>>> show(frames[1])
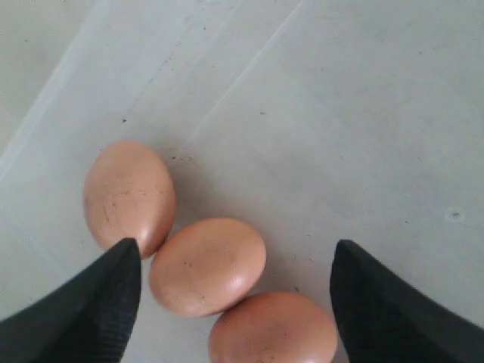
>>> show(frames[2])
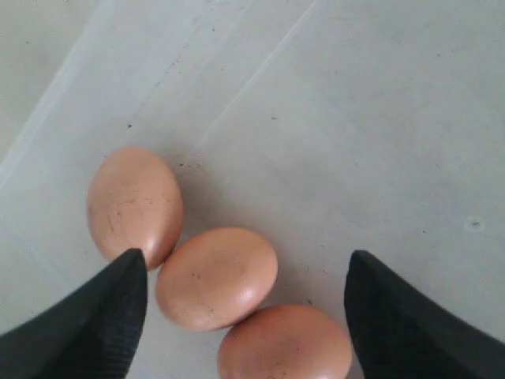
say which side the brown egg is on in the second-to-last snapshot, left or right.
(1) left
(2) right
1
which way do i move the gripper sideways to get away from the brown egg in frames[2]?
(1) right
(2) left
1
